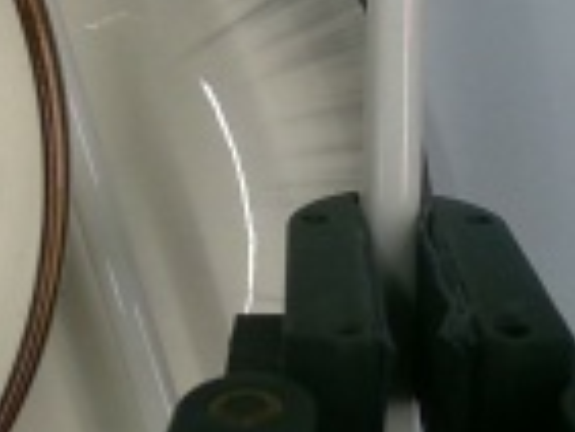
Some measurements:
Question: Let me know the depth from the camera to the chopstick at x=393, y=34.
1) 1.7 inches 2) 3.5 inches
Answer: 2)

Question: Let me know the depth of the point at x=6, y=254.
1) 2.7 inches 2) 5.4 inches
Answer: 2)

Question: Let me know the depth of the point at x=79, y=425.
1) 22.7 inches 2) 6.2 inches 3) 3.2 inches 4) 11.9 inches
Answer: 2)

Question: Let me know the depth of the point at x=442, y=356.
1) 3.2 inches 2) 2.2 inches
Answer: 1)

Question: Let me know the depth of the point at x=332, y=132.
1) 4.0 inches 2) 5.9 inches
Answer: 2)

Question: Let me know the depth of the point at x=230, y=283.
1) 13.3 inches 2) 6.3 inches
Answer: 2)

